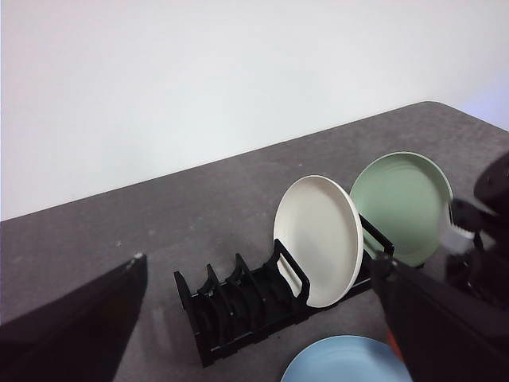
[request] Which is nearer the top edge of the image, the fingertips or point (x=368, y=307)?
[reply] the fingertips
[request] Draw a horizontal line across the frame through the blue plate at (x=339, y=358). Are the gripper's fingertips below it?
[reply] no
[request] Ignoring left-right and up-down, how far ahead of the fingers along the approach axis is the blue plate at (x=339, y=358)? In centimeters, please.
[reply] ~27.0 centimeters
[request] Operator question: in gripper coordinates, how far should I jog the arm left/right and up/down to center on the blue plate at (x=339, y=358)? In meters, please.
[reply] 0.109 meters right, 0.316 meters down
